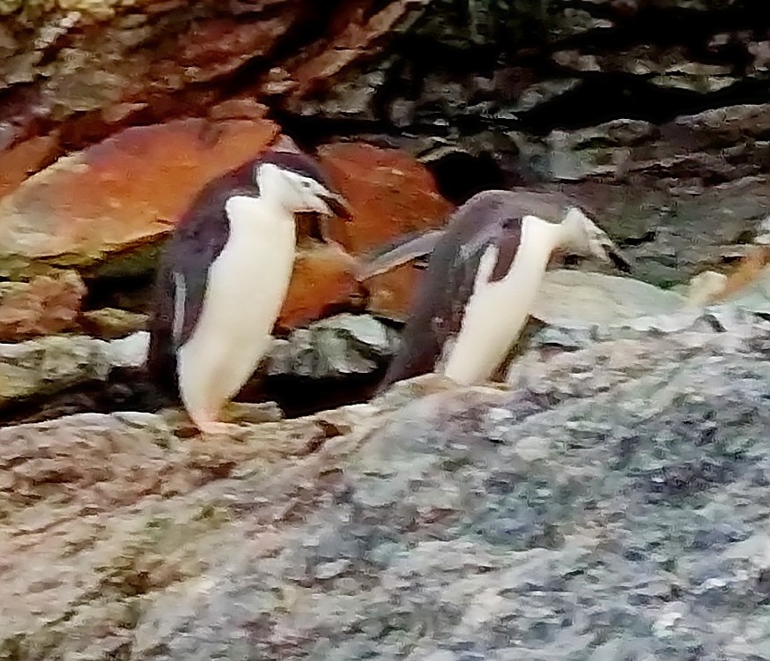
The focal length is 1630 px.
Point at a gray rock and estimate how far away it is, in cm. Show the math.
Position in the image: (599, 299)
Opposite edges: (537, 299), (685, 300)
Span in pixels = sqrt((685 - 537)^2 + (300 - 299)^2) = 148 px
Physical span ≈ 31.2 cm
Depth = focal length * physical span / span in pixels = 1630 * 31.2 / 148 = 343.6 cm
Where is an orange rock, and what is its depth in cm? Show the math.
Position in the image: (383, 211)
Opposite edges: (369, 144), (403, 317)
Span in pixels = sqrt((403 - 369)^2 + (317 - 144)^2) = 176 px
Physical span ≈ 39.0 cm
Depth = focal length * physical span / span in pixels = 1630 * 39.0 / 176 = 361.2 cm
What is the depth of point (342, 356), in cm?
349.2
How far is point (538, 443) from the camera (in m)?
2.824
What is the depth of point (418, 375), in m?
3.146
